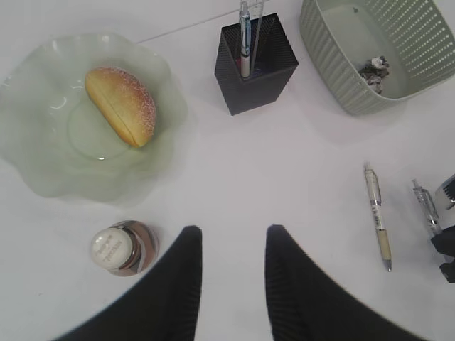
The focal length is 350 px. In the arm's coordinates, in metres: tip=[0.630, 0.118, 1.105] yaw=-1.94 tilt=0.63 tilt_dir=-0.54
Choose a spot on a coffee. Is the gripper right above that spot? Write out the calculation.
Coffee: pixel (114, 247)
Spot straight below the gripper: (199, 248)
Offset right in the image ≈ -0.073 m
Offset up in the image ≈ 0.001 m
Image right, in the arm's axes = (cos(yaw), sin(yaw)) = (cos(-1.94), sin(-1.94)) = (-0.361, -0.933)
Image up, in the arm's axes = (-sin(yaw), cos(yaw)) = (0.933, -0.361)
Move = offset right × image right + offset up × image up = -0.073 × (-0.361, -0.933) + 0.001 × (0.933, -0.361) = (0.027, 0.068) m
Target = tip + move = (0.630, 0.118) + (0.027, 0.068) = (0.657, 0.186) m
Length of the move = √(0.027² + 0.068²) = 0.073 m
Lined up (within 0.02 m)? 0.073 ≥ 0.02, so no
